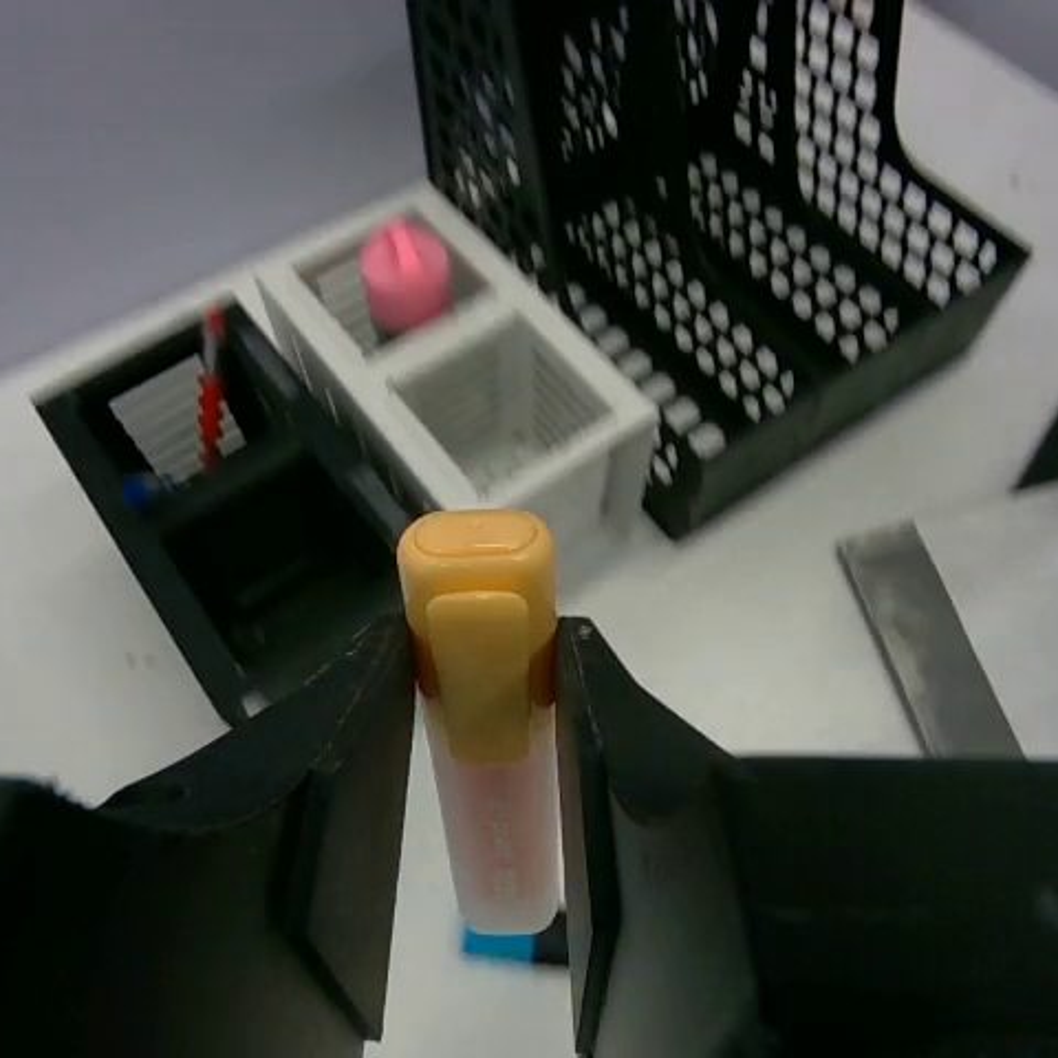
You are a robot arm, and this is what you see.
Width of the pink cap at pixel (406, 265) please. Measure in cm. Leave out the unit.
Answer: 4.0
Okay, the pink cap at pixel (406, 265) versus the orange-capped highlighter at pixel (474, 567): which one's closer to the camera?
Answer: orange-capped highlighter
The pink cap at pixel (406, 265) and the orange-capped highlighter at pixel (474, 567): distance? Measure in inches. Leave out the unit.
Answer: 11.4
